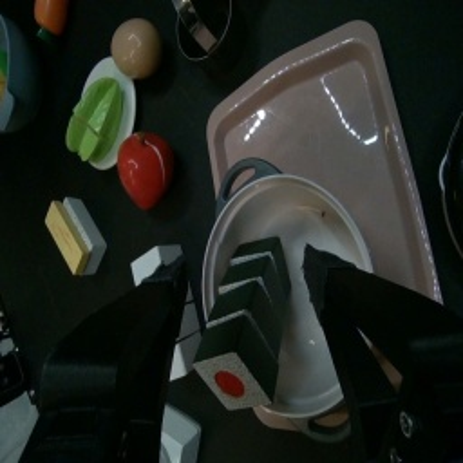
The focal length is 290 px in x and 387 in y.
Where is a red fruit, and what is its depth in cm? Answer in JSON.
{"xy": [145, 169], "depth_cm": 27.0}
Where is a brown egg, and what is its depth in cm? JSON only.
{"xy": [134, 44], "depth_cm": 28.4}
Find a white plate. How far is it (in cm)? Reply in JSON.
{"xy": [127, 103], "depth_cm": 32.6}
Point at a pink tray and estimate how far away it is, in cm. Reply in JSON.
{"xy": [344, 109], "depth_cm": 22.4}
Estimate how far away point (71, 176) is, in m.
0.39
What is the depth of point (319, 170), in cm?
23.1
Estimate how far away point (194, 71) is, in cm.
29.4
